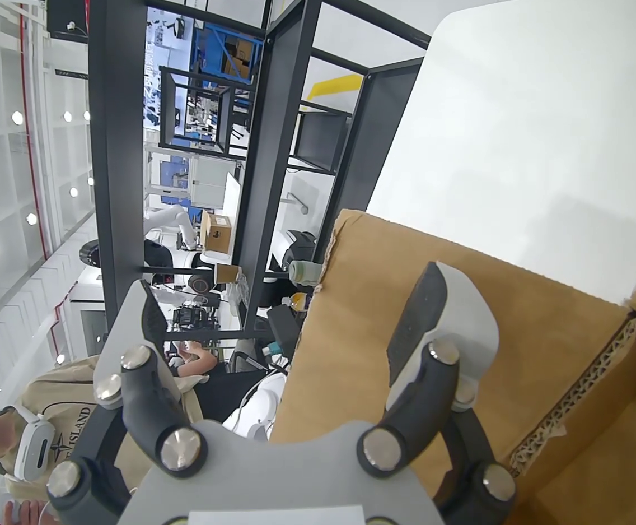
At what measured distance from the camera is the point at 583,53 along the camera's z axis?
0.22 m

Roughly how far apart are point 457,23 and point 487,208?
258mm

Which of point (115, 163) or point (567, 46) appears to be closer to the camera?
point (567, 46)

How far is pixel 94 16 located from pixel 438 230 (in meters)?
0.59

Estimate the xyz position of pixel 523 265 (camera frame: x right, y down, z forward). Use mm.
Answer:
(203, 5, 272)

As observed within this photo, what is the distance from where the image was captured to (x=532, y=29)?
0.26 m

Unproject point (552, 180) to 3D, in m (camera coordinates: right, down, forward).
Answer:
(0.218, -0.074, 0.250)

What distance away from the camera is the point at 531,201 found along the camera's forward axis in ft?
0.88

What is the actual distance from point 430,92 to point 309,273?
26.52 inches

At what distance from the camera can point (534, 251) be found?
0.26m

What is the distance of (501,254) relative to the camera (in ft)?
0.96

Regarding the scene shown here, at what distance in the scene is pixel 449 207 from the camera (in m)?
0.35

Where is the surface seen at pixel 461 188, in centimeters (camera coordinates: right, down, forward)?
(17.8, -8.9, 33.8)

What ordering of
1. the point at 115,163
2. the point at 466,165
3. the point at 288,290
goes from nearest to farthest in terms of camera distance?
the point at 466,165
the point at 115,163
the point at 288,290

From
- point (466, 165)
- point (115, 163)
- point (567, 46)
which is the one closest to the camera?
point (567, 46)

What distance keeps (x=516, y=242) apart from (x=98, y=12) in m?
0.64

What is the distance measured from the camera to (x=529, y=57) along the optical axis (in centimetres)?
26.1

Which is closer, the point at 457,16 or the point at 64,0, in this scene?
the point at 457,16

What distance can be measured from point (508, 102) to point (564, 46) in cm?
6.5

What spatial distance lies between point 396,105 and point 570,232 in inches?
25.71

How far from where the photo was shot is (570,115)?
233mm

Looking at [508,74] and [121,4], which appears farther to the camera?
[121,4]

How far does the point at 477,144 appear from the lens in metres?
0.32
